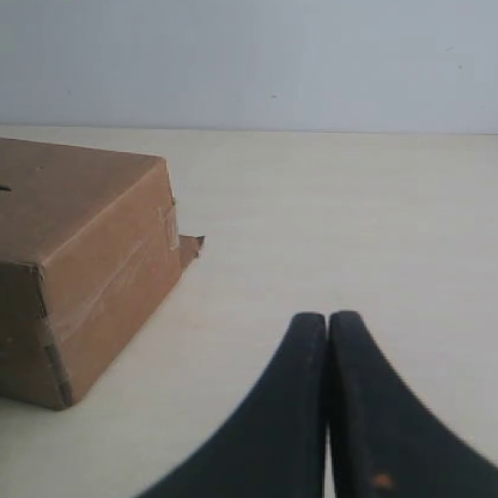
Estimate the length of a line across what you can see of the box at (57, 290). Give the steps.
Physical size ≈ 17.1 cm
Edges: (44, 406), (75, 146)
Apparent size = sqrt((75 - 44)^2 + (406 - 146)^2) = 262 px
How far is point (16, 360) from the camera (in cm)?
33.5
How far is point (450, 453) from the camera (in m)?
0.07
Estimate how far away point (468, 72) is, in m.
0.65
